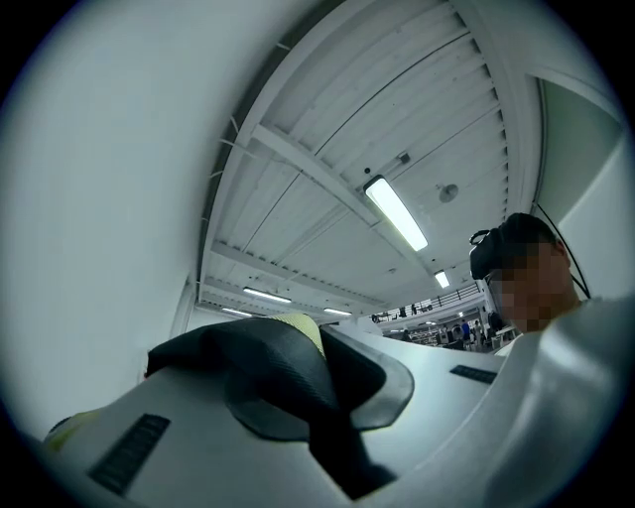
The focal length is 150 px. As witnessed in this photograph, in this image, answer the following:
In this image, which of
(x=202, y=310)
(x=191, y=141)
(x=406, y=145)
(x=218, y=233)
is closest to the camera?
(x=191, y=141)

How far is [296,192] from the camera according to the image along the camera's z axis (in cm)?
173.7

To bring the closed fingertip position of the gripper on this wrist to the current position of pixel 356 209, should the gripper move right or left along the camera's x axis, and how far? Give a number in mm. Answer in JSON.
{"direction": "right", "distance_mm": 475}

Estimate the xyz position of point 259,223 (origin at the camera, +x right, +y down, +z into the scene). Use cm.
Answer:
(-79.7, -43.6, 206.3)

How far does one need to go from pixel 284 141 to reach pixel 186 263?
1.793m

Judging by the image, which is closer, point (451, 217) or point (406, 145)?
point (406, 145)

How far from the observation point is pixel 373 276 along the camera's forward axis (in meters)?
2.826

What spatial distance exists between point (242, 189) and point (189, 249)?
3.192 ft

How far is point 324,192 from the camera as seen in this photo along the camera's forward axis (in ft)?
5.639

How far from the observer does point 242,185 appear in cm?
159.8

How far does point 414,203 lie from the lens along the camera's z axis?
1574mm

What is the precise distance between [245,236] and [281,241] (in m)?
0.575

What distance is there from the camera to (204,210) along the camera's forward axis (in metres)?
1.504

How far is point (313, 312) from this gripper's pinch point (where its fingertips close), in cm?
402.1

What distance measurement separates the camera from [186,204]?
84.8 centimetres

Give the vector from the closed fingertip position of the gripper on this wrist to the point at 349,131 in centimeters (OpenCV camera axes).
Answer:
(31.6, -119.5, 103.9)

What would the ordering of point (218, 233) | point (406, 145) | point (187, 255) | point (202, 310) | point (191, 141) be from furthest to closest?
point (202, 310) > point (218, 233) > point (187, 255) > point (406, 145) > point (191, 141)

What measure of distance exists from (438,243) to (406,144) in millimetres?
1604

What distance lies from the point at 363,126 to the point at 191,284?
11.876ft

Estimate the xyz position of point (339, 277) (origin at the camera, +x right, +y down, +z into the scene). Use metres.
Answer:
(0.493, 0.465, 2.922)

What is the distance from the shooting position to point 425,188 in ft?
4.592

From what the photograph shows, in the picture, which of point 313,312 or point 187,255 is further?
point 313,312

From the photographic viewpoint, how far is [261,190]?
1710 mm

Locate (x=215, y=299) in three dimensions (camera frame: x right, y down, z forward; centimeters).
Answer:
(-244.1, 111.7, 322.9)

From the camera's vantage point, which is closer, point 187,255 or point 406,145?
point 406,145

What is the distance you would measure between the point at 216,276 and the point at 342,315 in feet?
11.100

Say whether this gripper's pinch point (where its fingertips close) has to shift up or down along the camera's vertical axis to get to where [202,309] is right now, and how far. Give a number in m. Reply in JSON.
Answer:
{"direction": "down", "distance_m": 1.381}
